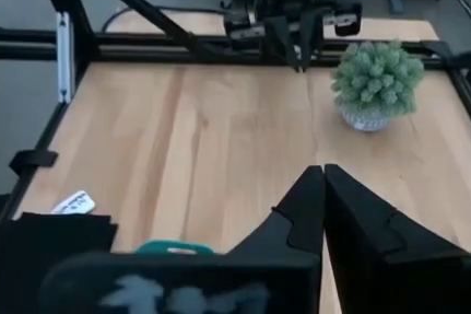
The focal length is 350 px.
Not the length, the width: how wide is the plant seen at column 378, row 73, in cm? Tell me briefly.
In reality, the plant seen at column 378, row 73 is 12.8 cm wide.
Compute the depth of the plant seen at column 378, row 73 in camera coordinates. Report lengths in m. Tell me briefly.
Looking through the camera, the plant seen at column 378, row 73 is about 0.514 m away.
